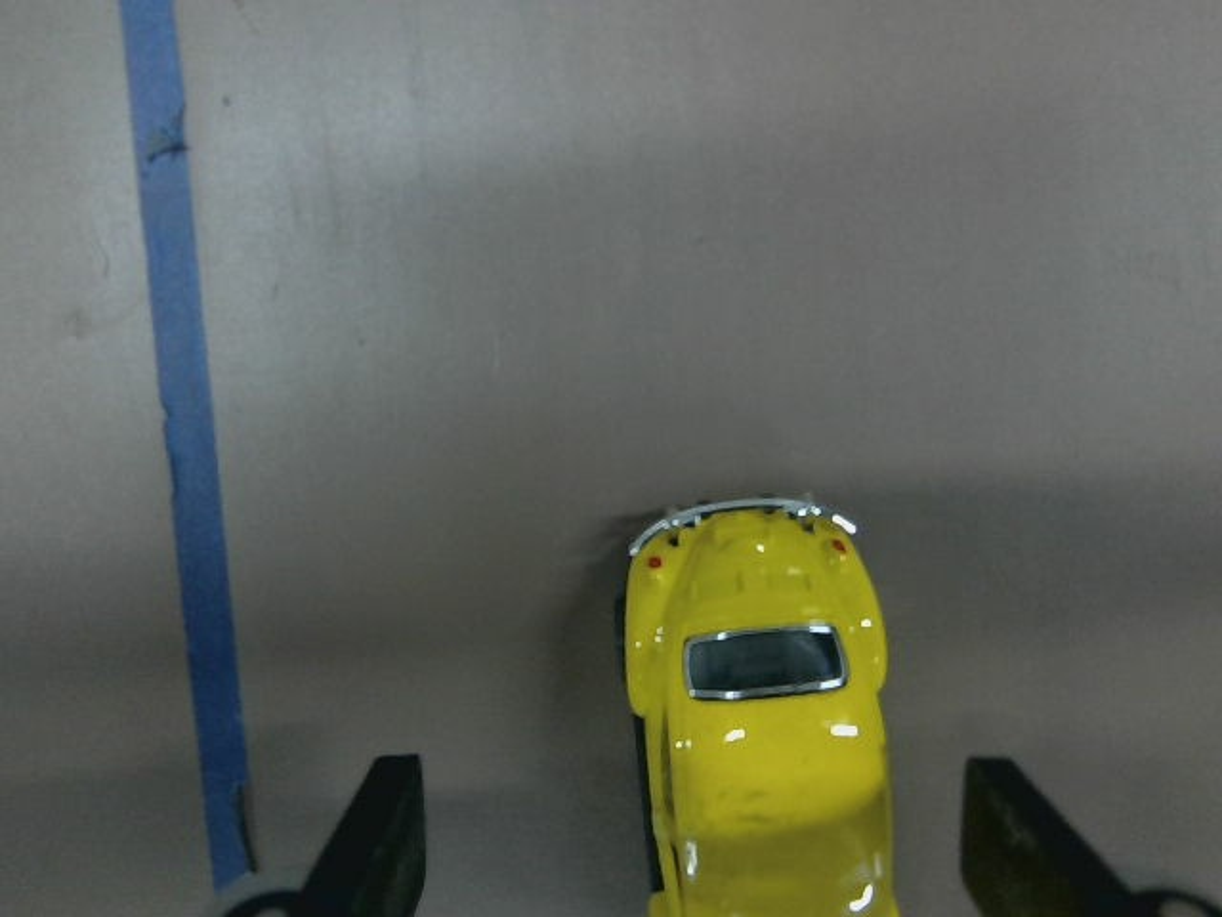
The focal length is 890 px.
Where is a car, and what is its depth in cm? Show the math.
Location: (753, 639)
Opposite edges: (632, 714), (878, 705)
Apparent size = sqrt((878 - 632)^2 + (714 - 705)^2) = 246 px
Actual size ≈ 4.3 cm
Distance from the camera = focal length * actual size / apparent size = 890 * 4.3 / 246 = 15.6 cm
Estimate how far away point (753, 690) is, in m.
0.145
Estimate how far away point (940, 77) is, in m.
0.165
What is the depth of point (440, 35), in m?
0.166
